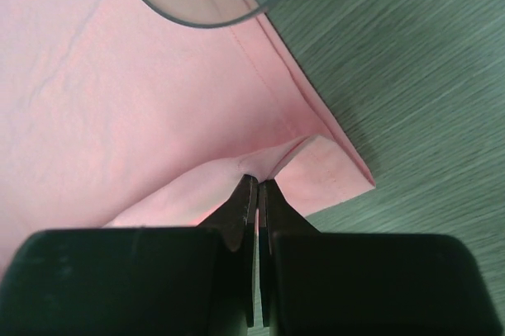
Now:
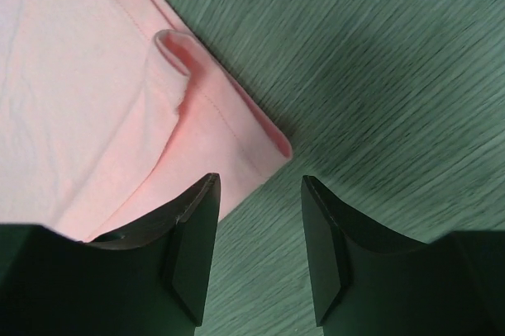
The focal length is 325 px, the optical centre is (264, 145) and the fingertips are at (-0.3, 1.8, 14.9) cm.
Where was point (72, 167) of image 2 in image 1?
[130, 151]
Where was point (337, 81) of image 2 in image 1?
[421, 129]
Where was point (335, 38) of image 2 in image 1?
[429, 95]
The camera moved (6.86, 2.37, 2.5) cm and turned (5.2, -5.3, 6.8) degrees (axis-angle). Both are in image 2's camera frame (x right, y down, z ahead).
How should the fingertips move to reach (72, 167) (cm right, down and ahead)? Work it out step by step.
Same point in image 1: (130, 151)
Lens distortion: small
Corrected for the turn = (130, 151) rotated by (-5.2, 5.3, -6.8) degrees = (166, 194)
Shift in x = 166 − 72 = 94 px
Pixels from centre = 166 − 264 = -98 px
Depth = (focal length × move right − pixels from centre × move ahead) ÷ shift = (325 × 6.86 − (-98) × 2.5) ÷ 94 = (2229.5 − (-245)) ÷ 94 = 2474.5 ÷ 94 = 26.3 cm
Right of the camera ≈ -15.7 cm
Down from the camera ≈ 1.8 cm
Offset = (right, down, depth) − fingertips = (-15.7, 1.8, 26.3) − (-0.3, 1.8, 14.9) = (-15.4, 0.0, 11.4) cm
Between the fingers? no
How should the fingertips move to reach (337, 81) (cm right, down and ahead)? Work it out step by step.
Same point in image 1: (421, 129)
Lens distortion: small
Corrected for the turn = (421, 129) rotated by (-5.2, 5.3, -6.8) degrees = (458, 137)
Shift in x = 458 − 337 = 121 px
Pixels from centre = 458 − 264 = 194 px
Depth = (focal length × move right − pixels from centre × move ahead) ÷ shift = (325 × 6.86 − 194 × 2.5) ÷ 121 = (2229.5 − 485) ÷ 121 = 1744.5 ÷ 121 = 14.4 cm
Right of the camera = (x − centre x) × depth ÷ focal length = (337 − 264) × 14.4 ÷ 325 = 3.2 cm
Down from the camera = (y − centre y) × depth ÷ focal length = (81 − 145) × 14.4 ÷ 325 = -2.8 cm
Offset = (right, down, depth) − fingertips = (3.2, -2.8, 14.4) − (-0.3, 1.8, 14.9) = (3.5, -4.6, -0.5) cm
Between the fingers? no
